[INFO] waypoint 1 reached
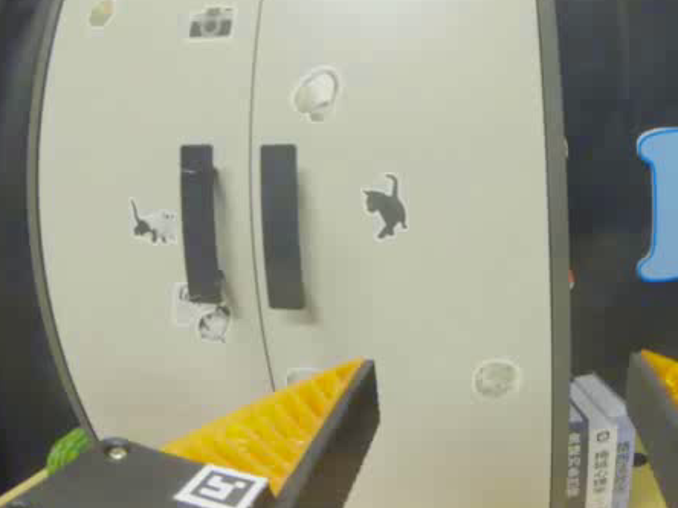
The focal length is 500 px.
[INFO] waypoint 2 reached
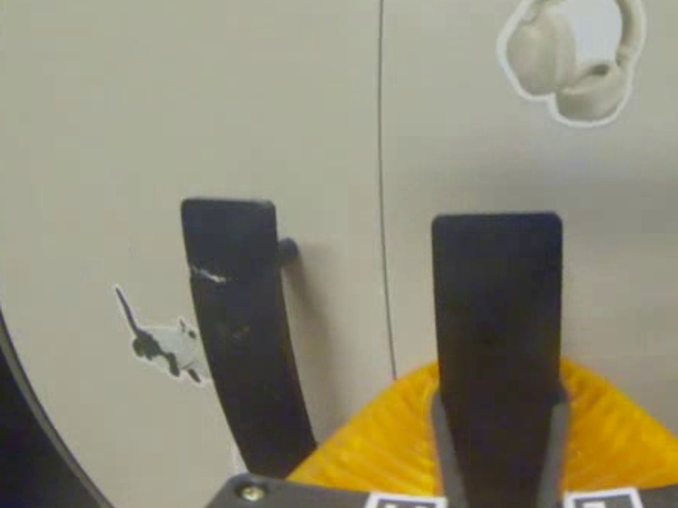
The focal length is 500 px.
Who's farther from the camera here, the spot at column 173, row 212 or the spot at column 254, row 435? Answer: spot at column 173, row 212
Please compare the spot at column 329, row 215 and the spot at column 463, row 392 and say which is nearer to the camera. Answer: spot at column 463, row 392
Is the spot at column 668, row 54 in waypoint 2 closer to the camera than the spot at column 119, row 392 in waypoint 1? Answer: yes
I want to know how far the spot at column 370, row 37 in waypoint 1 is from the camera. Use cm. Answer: 37.7
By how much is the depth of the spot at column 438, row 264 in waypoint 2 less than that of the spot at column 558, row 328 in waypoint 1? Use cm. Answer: 28.1
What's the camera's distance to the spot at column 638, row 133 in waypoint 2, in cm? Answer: 11.7
